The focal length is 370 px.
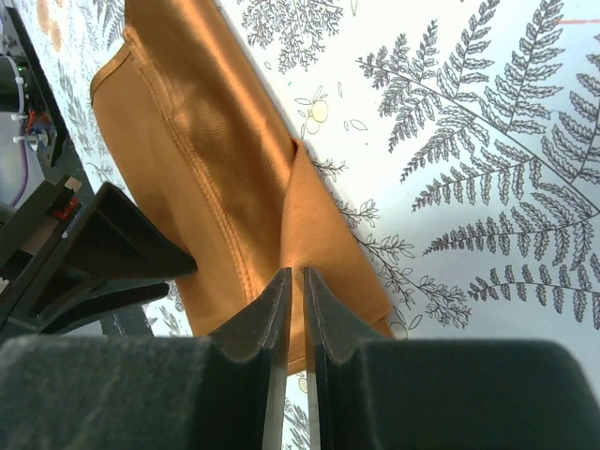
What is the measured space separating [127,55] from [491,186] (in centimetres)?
26.3

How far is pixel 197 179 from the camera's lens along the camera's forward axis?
229 mm

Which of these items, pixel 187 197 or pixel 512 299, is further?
pixel 187 197

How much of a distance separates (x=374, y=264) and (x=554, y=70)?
0.309 ft

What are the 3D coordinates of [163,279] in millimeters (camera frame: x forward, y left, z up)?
(233, 87, -32)

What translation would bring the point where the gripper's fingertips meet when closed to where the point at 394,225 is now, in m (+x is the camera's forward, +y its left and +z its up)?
(0.005, -0.041, 0.021)

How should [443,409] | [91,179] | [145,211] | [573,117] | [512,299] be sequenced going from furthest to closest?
[91,179]
[145,211]
[512,299]
[573,117]
[443,409]

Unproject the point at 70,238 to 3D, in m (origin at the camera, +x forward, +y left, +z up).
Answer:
(0.192, 0.121, -0.005)

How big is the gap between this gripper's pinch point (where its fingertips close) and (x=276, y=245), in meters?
0.05

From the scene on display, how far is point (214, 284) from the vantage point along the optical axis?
0.810ft

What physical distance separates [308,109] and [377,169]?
0.150 feet

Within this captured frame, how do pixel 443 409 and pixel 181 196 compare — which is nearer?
pixel 443 409

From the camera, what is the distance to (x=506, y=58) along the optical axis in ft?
0.38

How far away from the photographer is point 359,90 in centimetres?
15.3

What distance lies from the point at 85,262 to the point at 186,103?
10.7 cm

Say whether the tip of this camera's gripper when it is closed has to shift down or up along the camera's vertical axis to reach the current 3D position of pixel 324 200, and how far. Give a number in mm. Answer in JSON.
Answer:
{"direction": "up", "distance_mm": 32}

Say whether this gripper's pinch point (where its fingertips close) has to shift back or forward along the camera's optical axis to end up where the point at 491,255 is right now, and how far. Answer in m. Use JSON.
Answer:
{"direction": "back", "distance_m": 0.019}

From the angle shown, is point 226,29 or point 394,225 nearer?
point 394,225

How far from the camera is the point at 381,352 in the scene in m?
0.04

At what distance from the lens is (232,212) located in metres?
0.21

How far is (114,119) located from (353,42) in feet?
0.73

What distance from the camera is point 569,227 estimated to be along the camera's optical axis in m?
0.11

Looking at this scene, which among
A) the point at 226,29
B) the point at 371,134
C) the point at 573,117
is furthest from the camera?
the point at 226,29

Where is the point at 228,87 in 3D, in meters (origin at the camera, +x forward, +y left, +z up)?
(0.191, 0.037, 0.074)

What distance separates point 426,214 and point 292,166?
6.5 centimetres

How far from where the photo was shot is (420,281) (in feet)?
0.49

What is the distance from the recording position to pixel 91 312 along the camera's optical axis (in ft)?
0.72
